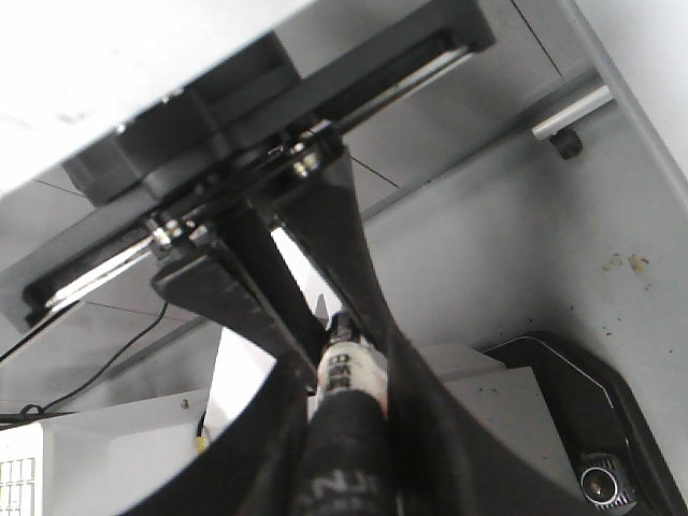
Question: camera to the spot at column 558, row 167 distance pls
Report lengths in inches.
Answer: Approximately 44.2in.

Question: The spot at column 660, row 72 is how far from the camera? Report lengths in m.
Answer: I'd estimate 0.359m.

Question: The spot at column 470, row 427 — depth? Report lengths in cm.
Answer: It's roughly 8.0cm from the lens.

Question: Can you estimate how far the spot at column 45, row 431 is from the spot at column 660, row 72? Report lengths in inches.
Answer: I'd say 21.4in.

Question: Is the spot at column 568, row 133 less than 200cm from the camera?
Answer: yes

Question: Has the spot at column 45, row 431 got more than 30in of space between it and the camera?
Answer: no

